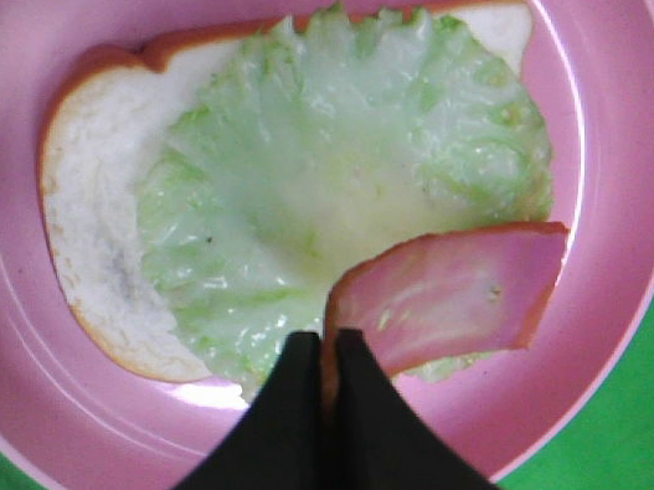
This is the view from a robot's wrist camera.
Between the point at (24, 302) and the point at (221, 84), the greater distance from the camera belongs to the point at (24, 302).
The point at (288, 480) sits 7cm from the camera.
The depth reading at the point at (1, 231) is 16cm.
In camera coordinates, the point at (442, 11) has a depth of 16cm.
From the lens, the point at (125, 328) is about 17cm away.
